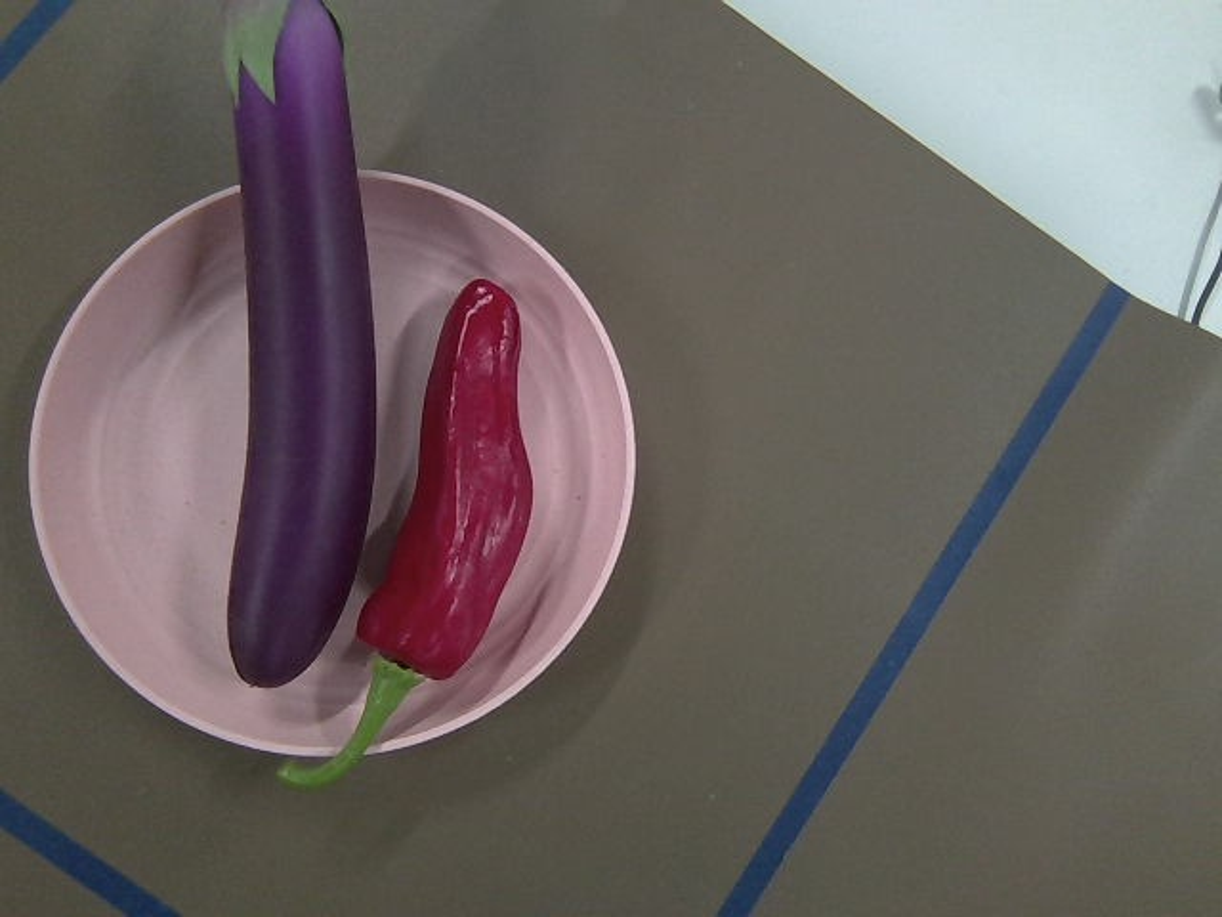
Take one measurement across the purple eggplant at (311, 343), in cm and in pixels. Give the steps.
True size ≈ 3.8 cm
Opposite edges: (250, 343), (374, 343)
Apparent size = 374 - 250 = 124 px
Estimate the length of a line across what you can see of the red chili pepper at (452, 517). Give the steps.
True size ≈ 14.5 cm
Opposite edges: (370, 743), (521, 330)
Apparent size = sqrt((521 - 370)^2 + (743 - 330)^2) = 440 px
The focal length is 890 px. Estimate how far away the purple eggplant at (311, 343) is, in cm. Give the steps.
Depth = focal length * true size / apparent size = 890 * 3.8 / 124 = 27.3 cm
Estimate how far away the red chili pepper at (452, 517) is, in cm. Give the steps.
Depth = focal length * true size / apparent size = 890 * 14.5 / 440 = 29.3 cm
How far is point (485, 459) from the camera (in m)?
0.29
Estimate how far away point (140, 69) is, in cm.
33.6
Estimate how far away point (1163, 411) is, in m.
0.35
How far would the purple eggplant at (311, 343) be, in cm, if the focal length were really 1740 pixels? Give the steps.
Depth = focal length * true size / apparent size = 1740 * 3.8 / 124 = 53.3 cm
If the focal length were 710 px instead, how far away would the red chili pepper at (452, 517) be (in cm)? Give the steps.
Depth = focal length * true size / apparent size = 710 * 14.5 / 440 = 23.4 cm
